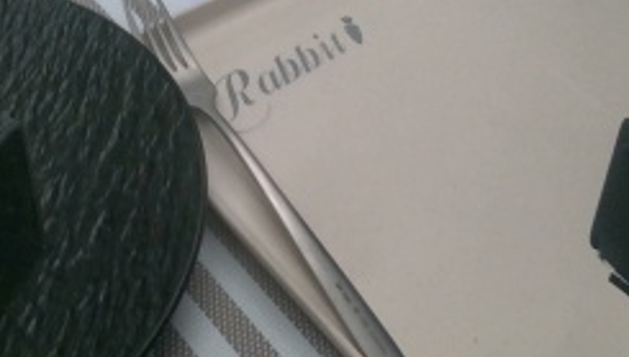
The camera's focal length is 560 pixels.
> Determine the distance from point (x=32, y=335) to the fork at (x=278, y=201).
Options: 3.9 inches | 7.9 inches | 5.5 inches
3.9 inches
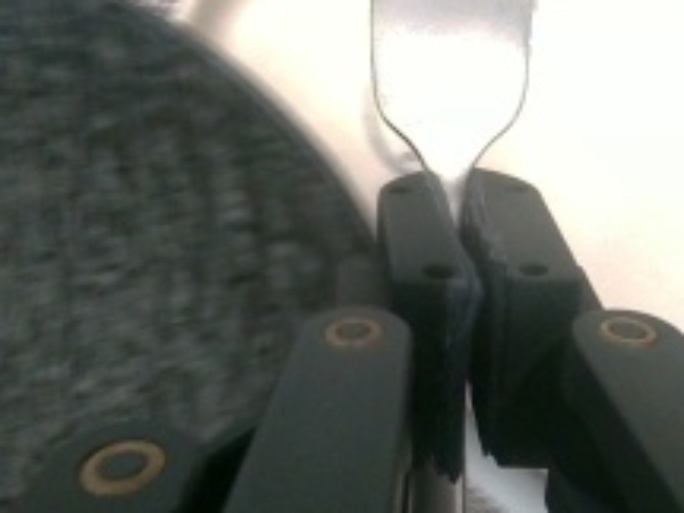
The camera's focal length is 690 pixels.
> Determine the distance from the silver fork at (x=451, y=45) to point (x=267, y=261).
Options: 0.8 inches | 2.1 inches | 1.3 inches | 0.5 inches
2.1 inches
